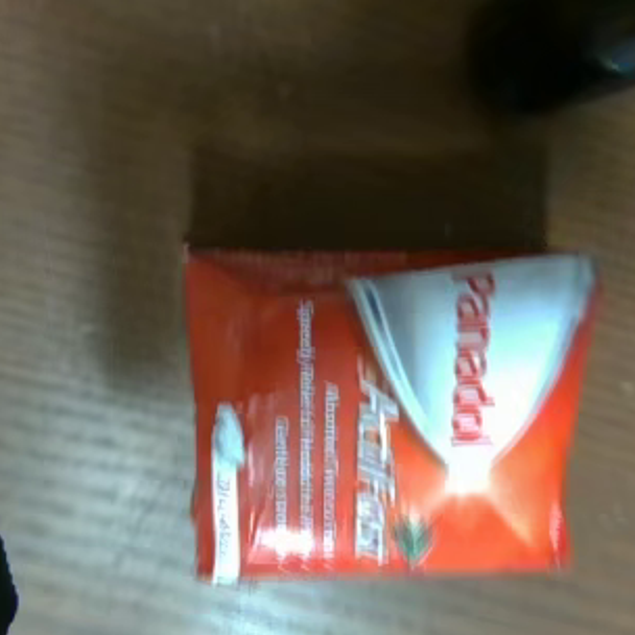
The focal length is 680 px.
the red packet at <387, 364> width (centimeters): 8.0
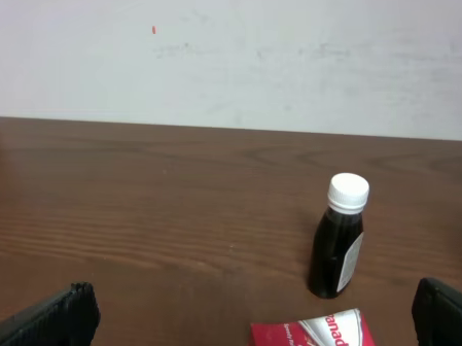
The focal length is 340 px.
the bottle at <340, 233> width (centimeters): 3.8
